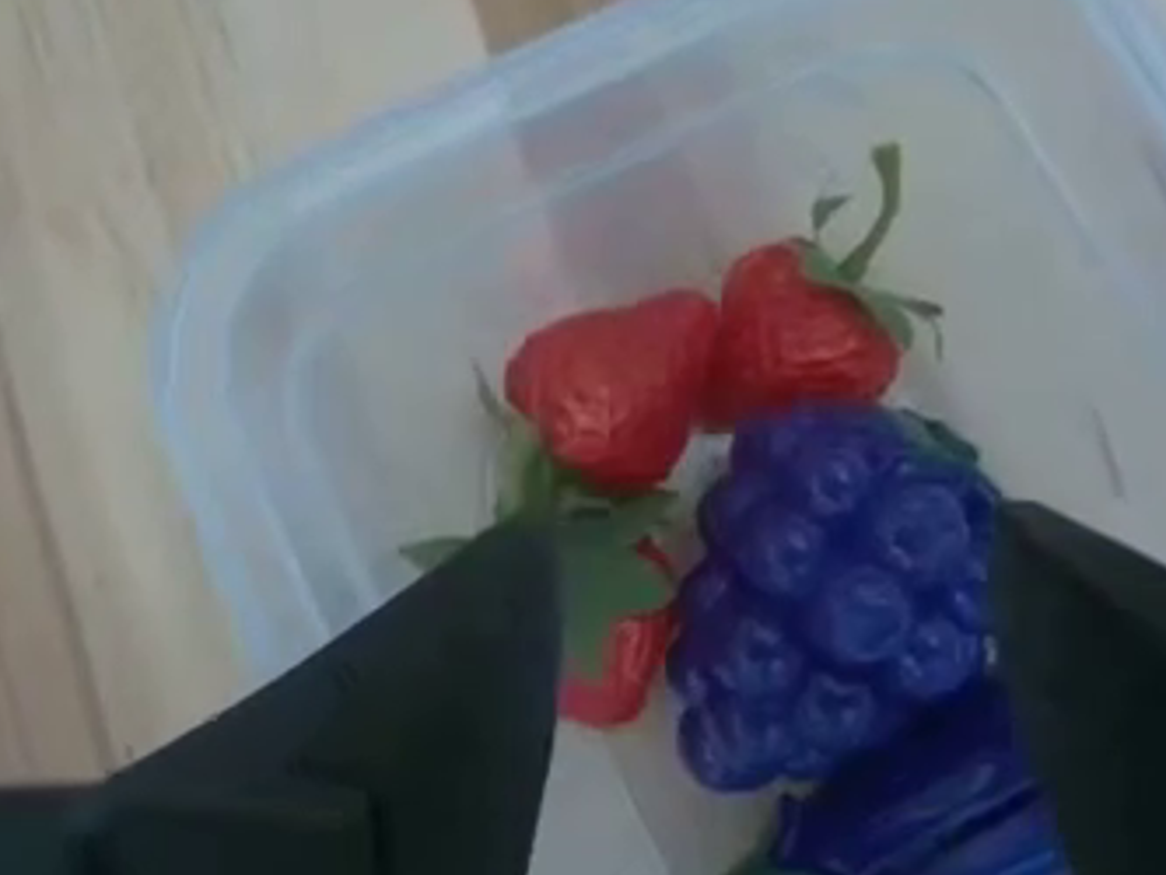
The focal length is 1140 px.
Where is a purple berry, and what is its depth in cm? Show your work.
Location: (863, 610)
Edge pixels: (822, 654), (894, 582)
Apparent size = sqrt((894 - 822)**2 + (654 - 582)**2) = 102 px
True size ~ 1.4 cm
Depth = focal length * true size / apparent size = 1140 * 1.4 / 102 = 15.6 cm
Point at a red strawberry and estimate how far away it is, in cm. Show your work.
Location: (607, 372)
Edge pixels: (600, 308), (643, 488)
Apparent size = sqrt((643 - 600)**2 + (488 - 308)**2) = 185 px
True size ~ 2.8 cm
Depth = focal length * true size / apparent size = 1140 * 2.8 / 185 = 17.3 cm
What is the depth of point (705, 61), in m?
0.14
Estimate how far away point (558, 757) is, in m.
0.19
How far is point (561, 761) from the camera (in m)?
0.19
